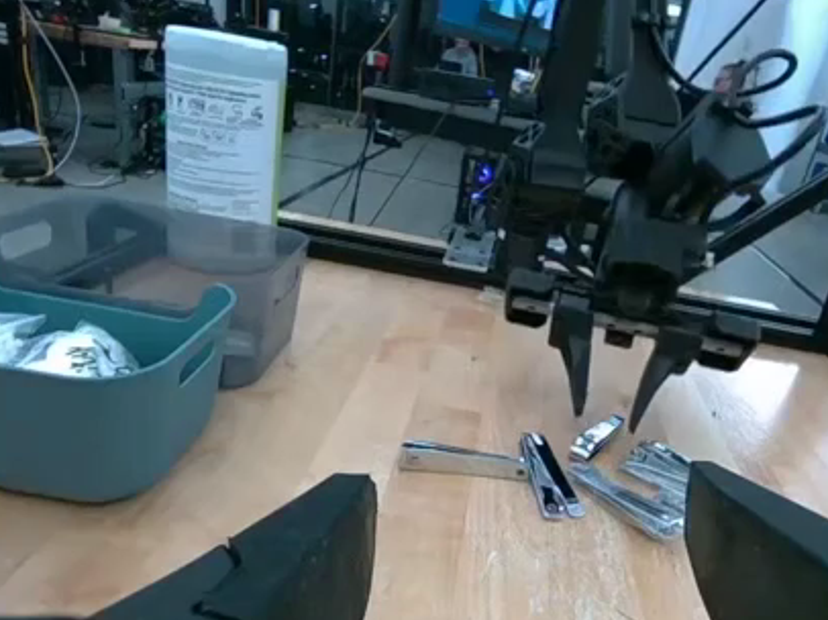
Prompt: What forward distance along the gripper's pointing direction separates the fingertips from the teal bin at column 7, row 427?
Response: Moving straight along its axis, the tool tip reaches the level of the teal bin at column 7, row 427 after 17.1 cm.

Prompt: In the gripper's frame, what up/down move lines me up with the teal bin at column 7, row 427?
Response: The gripper's vertical error to the teal bin at column 7, row 427, expressed in its own frame, is 6.9 cm down.

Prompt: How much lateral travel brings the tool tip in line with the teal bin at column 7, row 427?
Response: For the fingers to line up with the teal bin at column 7, row 427, the hand should shift 21.8 cm left.

